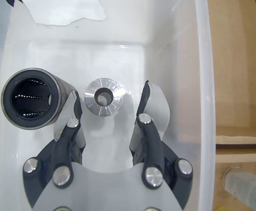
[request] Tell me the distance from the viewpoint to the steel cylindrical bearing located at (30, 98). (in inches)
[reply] around 4.2 in
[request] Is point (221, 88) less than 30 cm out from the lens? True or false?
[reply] true
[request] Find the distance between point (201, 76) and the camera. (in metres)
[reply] around 0.084 m
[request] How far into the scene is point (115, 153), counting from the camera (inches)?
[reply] around 6.8 in
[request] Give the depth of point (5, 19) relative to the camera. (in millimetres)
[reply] around 104 mm
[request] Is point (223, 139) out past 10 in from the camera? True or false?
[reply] false
